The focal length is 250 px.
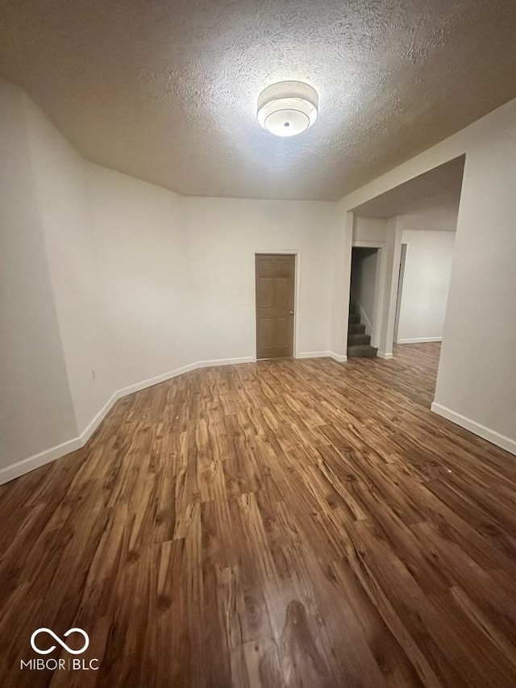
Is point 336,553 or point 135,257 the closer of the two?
point 336,553

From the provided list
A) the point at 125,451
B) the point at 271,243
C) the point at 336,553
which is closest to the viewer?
the point at 336,553

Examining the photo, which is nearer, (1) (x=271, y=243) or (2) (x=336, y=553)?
(2) (x=336, y=553)

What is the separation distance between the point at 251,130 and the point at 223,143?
354 mm

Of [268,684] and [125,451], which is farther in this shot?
[125,451]

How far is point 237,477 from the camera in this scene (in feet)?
6.10

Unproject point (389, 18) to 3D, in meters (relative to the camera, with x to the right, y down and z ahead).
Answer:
(0.69, -1.72, 1.33)

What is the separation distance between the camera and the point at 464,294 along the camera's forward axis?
7.86 ft

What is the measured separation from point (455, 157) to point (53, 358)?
155 inches

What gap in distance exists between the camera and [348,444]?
7.29 feet

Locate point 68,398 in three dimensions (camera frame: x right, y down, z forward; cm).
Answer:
(-161, 46, 213)

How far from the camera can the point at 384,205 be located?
3.88m

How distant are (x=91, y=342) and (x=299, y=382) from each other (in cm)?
264

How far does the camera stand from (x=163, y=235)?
3629mm

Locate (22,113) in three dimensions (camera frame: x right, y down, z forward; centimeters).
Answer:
(-165, -161, 176)

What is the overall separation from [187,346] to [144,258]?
150cm

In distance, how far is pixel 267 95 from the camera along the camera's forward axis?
5.87 ft

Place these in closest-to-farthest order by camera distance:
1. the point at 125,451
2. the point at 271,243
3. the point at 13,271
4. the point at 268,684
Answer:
1. the point at 268,684
2. the point at 13,271
3. the point at 125,451
4. the point at 271,243

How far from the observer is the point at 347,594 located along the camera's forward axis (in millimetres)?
1130

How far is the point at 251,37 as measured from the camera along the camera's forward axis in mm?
1425

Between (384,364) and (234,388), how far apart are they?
2832mm

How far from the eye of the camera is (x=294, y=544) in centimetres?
137

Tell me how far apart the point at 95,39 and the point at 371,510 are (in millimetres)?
3194
